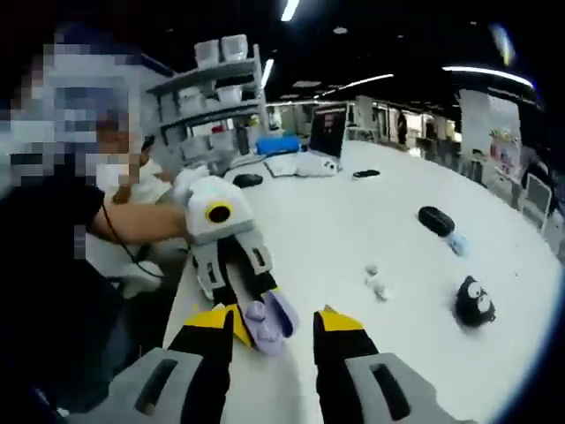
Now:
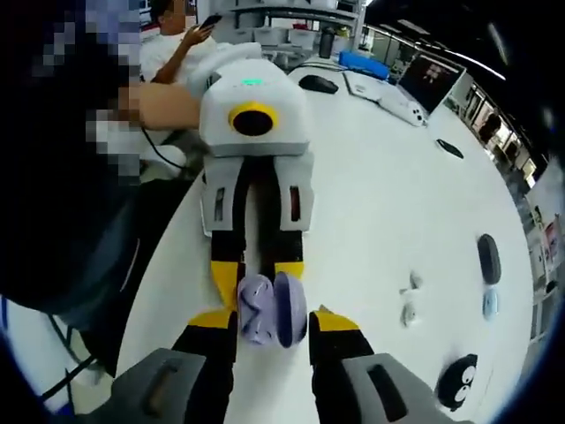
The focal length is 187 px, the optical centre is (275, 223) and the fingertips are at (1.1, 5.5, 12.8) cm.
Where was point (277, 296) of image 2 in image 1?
[271, 307]
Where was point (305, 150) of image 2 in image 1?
[254, 225]
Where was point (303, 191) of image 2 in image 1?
[261, 249]
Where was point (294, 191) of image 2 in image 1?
[255, 250]
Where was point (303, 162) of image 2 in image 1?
[255, 233]
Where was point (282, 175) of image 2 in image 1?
[244, 243]
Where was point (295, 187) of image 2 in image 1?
[255, 248]
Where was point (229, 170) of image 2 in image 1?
[210, 250]
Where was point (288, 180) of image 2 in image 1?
[249, 245]
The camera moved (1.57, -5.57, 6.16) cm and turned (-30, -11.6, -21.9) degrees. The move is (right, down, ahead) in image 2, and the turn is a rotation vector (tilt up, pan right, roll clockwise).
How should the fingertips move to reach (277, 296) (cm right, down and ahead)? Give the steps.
In image 1: (271, 307)
Lens distortion: small
Corrected for the turn = (271, 307) rotated by (30, 11.6, 21.9) degrees = (297, 206)
Disparity in y = 206 - 296 = -90 px
Pixels from centre = 206 - 223 = -17 px
Depth = (focal length · move down - pixels from centre · move ahead) / disparity = (187 · (-5.57) - (-17) · 6.16) / (-90) = (-1041.59 - (-104.72)) / (-90) = -936.87 / (-90) = 10.4 cm
Right of the camera ≈ 0.1 cm
Down from the camera ≈ 4.3 cm
Offset = (right, down, depth) - fingertips = (0.1, 4.3, 10.4) - (1.1, 5.5, 12.8) = (-1.0, -1.2, -2.4) cm
Is that point where the fingertips would close? maybe
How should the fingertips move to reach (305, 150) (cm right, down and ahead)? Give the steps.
In image 1: (254, 225)
Lens distortion: too large to triangulate
Depth ≈ 13.3 cm
Right of the camera ≈ 2.3 cm
Down from the camera ≈ -5.5 cm
Offset = (right, down, depth) - fingertips = (2.3, -5.5, 13.3) - (1.1, 5.5, 12.8) = (1.2, -11.0, 0.5) cm
Is that point where the fingertips would close? no
